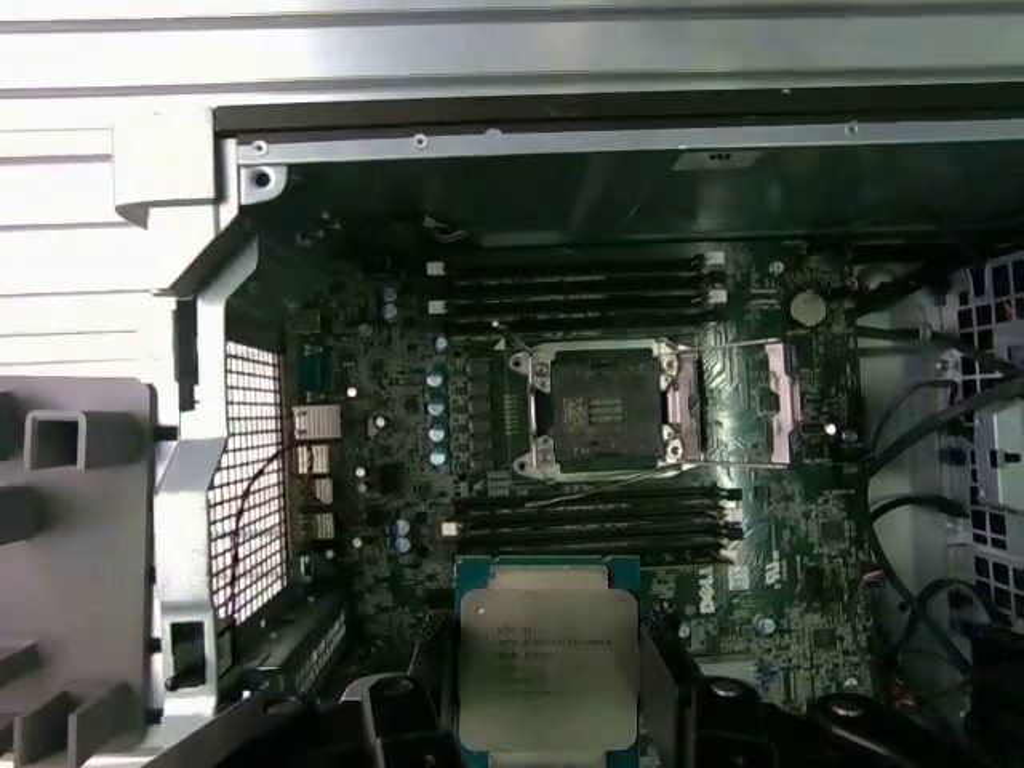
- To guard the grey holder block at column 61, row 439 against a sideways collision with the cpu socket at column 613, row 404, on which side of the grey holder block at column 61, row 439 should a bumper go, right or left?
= right
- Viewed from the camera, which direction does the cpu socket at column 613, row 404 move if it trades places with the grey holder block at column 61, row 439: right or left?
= left
